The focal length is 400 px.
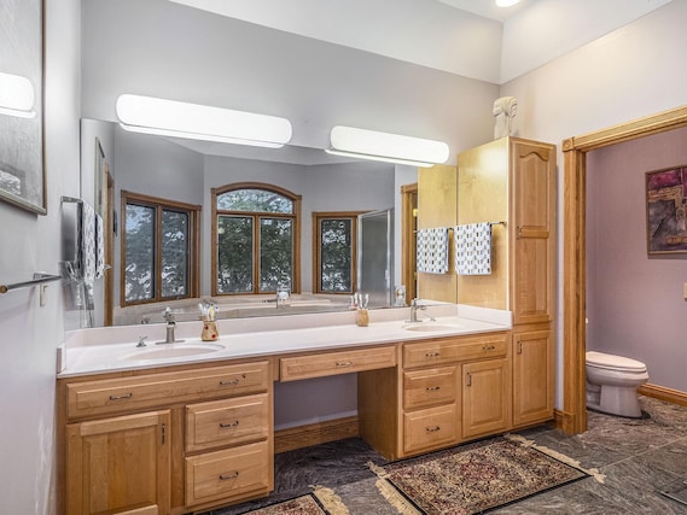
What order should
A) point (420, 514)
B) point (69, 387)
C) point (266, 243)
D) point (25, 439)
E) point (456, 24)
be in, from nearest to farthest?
point (25, 439)
point (69, 387)
point (420, 514)
point (266, 243)
point (456, 24)

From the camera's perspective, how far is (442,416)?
2.45m

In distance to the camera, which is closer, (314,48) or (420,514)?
(420,514)

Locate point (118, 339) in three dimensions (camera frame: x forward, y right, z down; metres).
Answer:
(2.12, -1.19, 0.44)

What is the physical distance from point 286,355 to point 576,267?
2100mm

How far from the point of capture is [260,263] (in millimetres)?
2505

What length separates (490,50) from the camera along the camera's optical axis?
3.18m

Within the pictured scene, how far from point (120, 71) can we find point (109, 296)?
1.20 m

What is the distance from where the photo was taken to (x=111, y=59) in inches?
83.8

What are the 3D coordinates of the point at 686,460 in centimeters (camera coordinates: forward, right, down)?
(237, 205, 121)

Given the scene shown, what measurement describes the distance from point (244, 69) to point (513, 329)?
244 cm

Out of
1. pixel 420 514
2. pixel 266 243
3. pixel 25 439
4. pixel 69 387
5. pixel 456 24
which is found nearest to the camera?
pixel 25 439

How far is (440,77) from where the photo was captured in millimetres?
3073

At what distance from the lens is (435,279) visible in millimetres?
3108

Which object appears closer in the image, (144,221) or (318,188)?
(144,221)

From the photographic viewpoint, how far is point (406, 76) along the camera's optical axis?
294 centimetres

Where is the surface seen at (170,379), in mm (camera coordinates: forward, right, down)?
(1771, -765, 541)

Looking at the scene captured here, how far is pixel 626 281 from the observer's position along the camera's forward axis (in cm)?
364

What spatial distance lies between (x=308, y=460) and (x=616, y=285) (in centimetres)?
320

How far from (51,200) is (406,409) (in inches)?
78.9

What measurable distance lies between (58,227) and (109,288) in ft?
2.17

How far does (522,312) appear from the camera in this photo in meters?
2.76

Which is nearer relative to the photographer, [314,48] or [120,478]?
[120,478]
